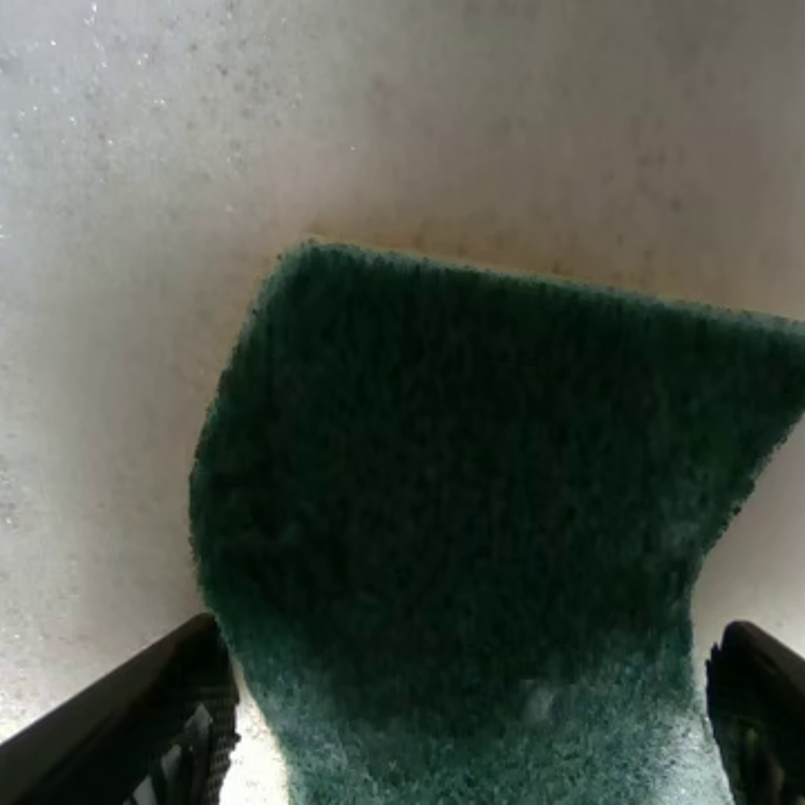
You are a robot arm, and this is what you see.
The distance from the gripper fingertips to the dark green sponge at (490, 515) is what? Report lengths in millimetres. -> I'd put it at 24 millimetres.
